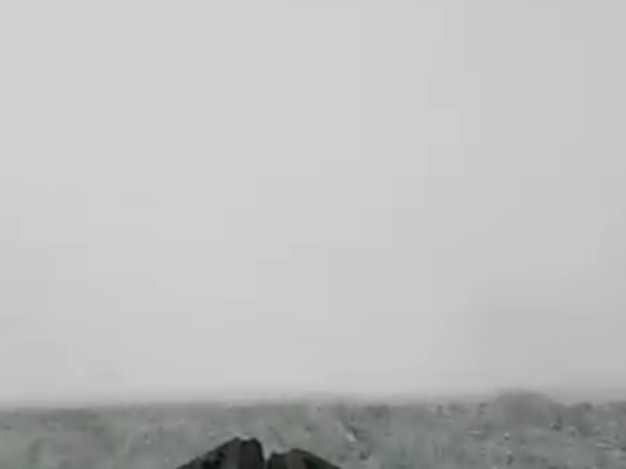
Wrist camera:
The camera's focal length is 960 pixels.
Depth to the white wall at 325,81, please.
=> 20.2 centimeters
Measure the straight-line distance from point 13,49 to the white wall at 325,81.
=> 6.6 centimeters
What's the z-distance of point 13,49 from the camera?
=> 20.5 centimeters
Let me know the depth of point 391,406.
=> 25.6 centimeters
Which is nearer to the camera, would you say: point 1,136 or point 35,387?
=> Point 1,136
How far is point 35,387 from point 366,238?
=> 11.4 centimeters
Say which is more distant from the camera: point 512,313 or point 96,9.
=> Point 512,313
